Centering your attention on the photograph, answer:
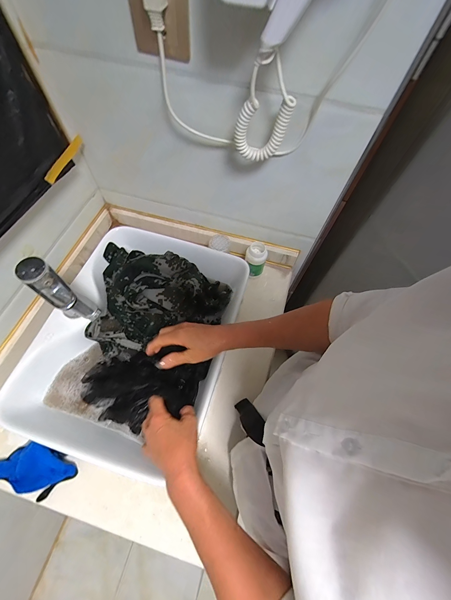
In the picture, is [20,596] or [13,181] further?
[20,596]

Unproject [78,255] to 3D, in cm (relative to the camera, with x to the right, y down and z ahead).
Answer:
(-39.3, -12.0, 70.7)

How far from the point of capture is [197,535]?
0.328m

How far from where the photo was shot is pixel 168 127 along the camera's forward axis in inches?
20.31

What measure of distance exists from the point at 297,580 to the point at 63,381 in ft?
1.740

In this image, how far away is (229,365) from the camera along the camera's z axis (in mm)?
676

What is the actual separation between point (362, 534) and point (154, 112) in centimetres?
64.2

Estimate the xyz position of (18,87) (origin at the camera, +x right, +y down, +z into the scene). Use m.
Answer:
(-0.327, -0.335, 0.416)

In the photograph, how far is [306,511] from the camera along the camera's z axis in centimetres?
21.6

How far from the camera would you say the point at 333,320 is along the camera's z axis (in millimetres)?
423

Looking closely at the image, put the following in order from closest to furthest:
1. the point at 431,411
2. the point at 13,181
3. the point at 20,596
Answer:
the point at 431,411
the point at 13,181
the point at 20,596

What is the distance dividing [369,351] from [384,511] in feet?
0.435

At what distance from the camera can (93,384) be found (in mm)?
515

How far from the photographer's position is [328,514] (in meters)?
0.206

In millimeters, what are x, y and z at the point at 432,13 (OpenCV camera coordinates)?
(229, -319, 293)

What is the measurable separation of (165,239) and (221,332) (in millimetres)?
318

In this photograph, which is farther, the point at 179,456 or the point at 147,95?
the point at 147,95

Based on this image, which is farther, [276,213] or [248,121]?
[276,213]

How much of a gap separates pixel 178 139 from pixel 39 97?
238 mm

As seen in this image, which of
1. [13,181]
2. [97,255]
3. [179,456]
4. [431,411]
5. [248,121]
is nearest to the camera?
[431,411]

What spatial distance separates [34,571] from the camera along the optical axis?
1.011 m

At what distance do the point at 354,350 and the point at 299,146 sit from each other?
0.395 m

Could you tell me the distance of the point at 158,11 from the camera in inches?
13.95
